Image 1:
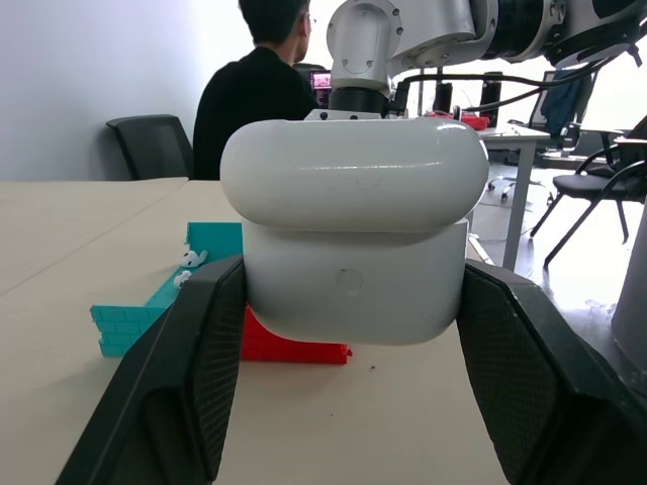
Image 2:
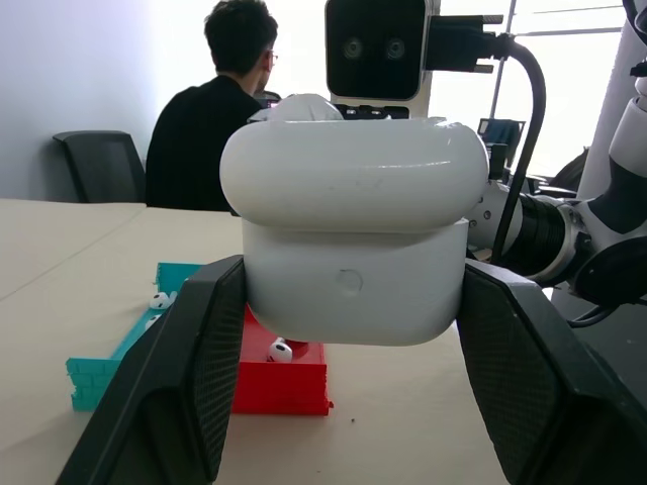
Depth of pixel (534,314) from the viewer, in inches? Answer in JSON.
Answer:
{"estimate_in": 2.7}
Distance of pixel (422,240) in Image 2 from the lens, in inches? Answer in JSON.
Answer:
{"estimate_in": 3.3}
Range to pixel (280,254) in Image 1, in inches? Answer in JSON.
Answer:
{"estimate_in": 3.4}
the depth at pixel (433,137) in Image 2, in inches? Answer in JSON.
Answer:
{"estimate_in": 3.0}
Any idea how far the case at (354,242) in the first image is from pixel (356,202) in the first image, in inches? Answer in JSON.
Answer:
{"estimate_in": 0.4}
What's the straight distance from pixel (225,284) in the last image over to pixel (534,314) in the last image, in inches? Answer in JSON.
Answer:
{"estimate_in": 2.3}
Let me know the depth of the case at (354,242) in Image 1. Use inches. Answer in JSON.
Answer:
{"estimate_in": 3.3}
